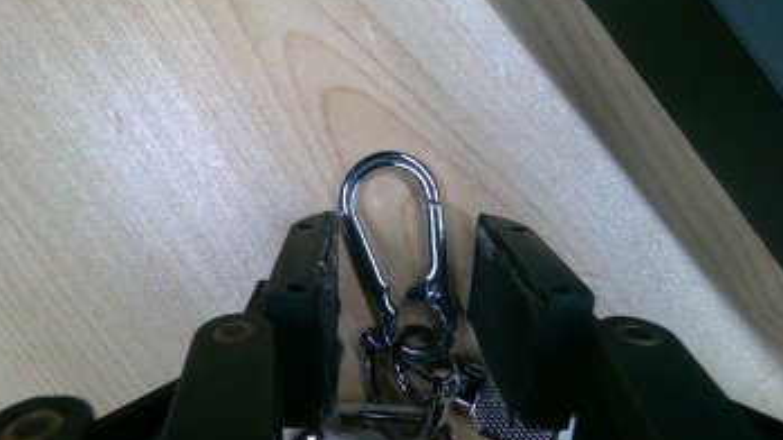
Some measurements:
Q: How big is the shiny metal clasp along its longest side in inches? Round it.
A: About 2 inches
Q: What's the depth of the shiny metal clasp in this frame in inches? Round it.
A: About 4 inches
